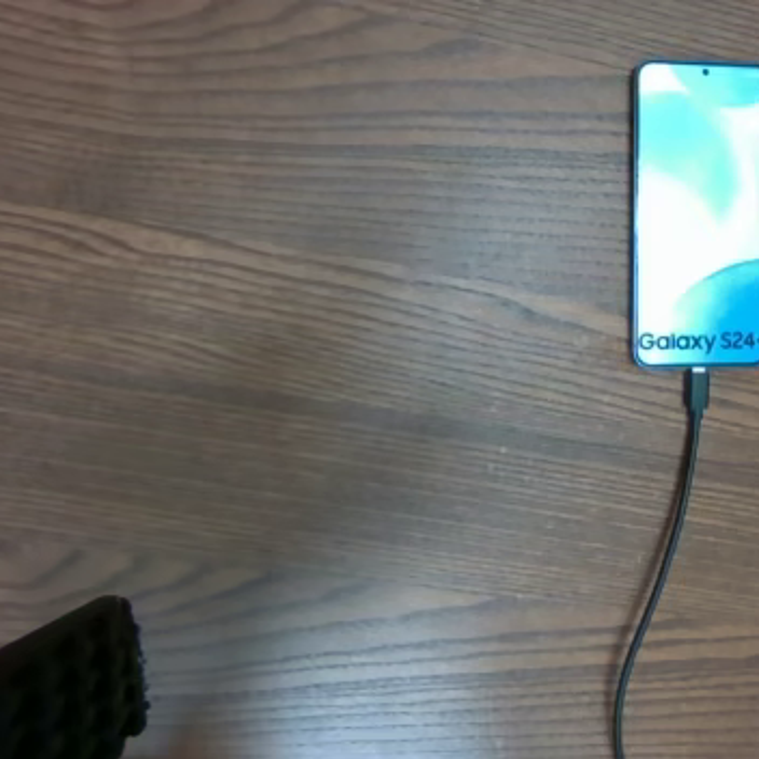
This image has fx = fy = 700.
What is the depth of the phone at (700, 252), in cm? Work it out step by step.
Actual size ~ 15.6 cm
Opposite edges: (698, 366), (704, 64)
Size in pixels = sqrt((704 - 698)**2 + (366 - 64)**2) = 302 px
Depth = focal length * actual size / size in pixels = 700 * 15.6 / 302 = 36.2 cm
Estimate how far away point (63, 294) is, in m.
0.334
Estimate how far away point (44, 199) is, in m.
0.329
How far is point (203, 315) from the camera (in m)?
0.344
